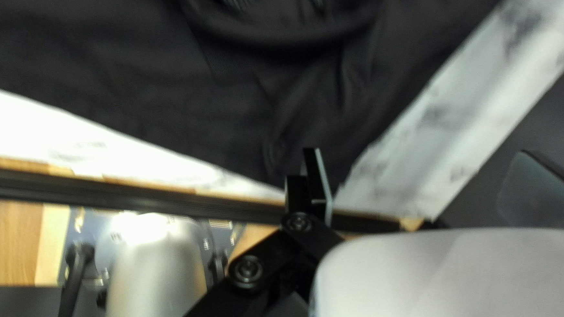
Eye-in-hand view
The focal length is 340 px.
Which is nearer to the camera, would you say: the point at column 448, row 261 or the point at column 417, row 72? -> The point at column 448, row 261
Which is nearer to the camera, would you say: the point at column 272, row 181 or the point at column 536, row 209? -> The point at column 536, row 209
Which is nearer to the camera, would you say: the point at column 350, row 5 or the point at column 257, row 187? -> The point at column 350, row 5
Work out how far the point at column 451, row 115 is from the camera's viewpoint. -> 15.9in
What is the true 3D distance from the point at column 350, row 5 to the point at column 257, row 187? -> 7.9in
